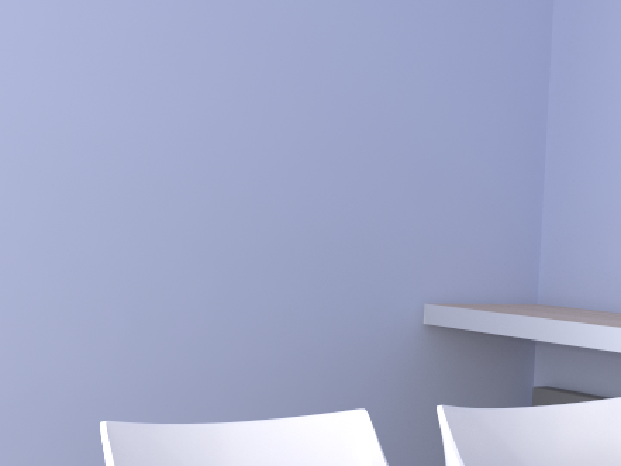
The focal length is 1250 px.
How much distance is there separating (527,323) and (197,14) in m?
1.22

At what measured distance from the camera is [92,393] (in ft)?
10.6

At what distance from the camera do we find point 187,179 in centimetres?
336

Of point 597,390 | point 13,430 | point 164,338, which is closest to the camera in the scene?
point 13,430

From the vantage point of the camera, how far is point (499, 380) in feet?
13.1

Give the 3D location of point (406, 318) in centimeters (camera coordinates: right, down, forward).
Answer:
(29, 26, 378)

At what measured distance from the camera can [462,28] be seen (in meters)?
3.86

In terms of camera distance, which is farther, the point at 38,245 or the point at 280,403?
the point at 280,403

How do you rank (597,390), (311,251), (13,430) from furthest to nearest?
(597,390) > (311,251) > (13,430)

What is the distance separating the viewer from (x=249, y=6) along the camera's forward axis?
3.45m

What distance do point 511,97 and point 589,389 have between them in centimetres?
93

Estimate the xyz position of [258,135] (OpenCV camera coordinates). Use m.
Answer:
(-0.15, -0.27, 3.48)

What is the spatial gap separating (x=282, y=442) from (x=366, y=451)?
0.13 meters

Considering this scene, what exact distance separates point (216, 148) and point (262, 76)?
0.82ft

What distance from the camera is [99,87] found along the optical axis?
3211mm

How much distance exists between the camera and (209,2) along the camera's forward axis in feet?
11.1

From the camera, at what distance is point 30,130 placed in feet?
10.2

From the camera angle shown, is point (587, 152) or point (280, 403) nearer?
point (280, 403)

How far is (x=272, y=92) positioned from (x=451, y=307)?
2.73ft

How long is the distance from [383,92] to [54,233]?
1109mm

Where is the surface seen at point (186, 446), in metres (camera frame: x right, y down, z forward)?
(-0.18, 0.31, 1.77)

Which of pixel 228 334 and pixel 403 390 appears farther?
pixel 403 390

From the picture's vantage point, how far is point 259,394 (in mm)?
3506
